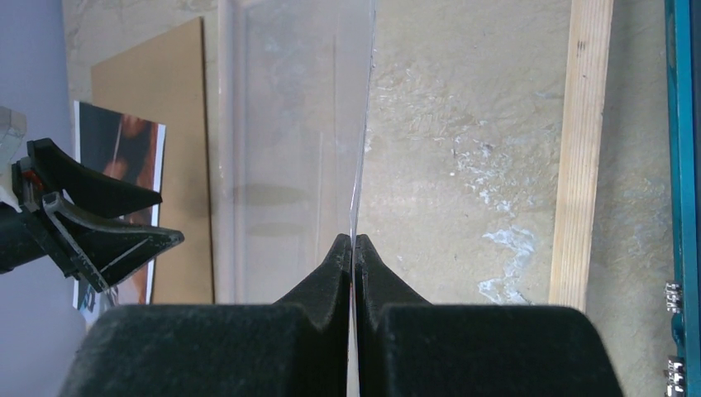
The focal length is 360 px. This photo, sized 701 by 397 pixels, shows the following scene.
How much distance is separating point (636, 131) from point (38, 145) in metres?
0.467

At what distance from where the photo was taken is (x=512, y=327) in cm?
3.3

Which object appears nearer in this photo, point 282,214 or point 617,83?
point 617,83

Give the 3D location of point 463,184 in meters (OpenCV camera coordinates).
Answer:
(0.076, -0.014, 0.256)

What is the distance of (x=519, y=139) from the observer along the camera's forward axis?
23.3 cm

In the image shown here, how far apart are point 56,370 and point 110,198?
54.2 centimetres

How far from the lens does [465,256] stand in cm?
25.8

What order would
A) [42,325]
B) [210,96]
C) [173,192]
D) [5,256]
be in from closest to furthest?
[5,256], [210,96], [173,192], [42,325]

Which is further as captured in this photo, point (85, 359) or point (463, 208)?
point (463, 208)

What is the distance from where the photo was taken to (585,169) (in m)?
0.210

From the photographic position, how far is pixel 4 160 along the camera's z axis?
26.3 cm

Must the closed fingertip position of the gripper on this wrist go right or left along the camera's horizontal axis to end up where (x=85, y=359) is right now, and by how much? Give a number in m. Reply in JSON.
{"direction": "left", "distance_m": 0.022}

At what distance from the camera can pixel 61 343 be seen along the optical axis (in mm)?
686

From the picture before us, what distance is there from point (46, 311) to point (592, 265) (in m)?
0.871

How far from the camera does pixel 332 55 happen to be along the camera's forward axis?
1.017 ft

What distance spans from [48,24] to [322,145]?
697 mm

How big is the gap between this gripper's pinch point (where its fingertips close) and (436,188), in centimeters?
13.5

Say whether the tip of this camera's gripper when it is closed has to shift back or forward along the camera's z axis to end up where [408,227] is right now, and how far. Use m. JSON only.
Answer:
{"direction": "forward", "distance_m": 0.133}

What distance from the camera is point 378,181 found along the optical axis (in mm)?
295

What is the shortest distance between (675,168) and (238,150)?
1.179ft

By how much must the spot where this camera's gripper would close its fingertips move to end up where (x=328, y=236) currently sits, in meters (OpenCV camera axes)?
(-0.024, 0.013, 0.177)

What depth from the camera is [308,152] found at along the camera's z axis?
333 millimetres

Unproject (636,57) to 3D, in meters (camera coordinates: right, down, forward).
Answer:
(0.155, -0.082, 0.197)

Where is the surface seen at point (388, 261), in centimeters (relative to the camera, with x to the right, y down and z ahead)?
(2.5, 4.7, 29.5)

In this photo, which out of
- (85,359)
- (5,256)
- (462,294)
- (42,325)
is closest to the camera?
(85,359)

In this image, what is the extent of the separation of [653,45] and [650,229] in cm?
10.0

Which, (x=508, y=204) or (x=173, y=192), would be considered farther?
(x=173, y=192)
